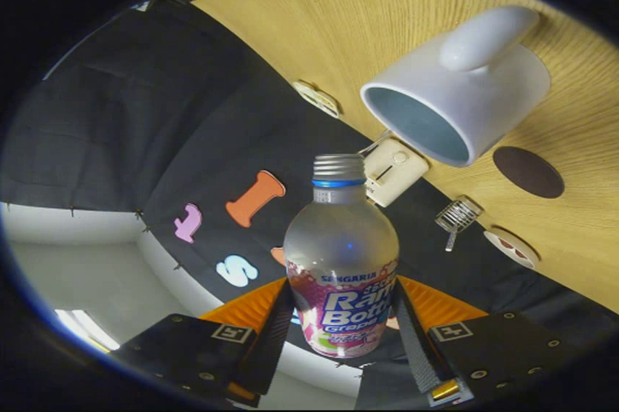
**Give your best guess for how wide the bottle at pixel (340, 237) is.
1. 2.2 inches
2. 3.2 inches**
1

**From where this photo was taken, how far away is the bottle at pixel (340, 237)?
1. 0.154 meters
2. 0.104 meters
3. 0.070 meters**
2

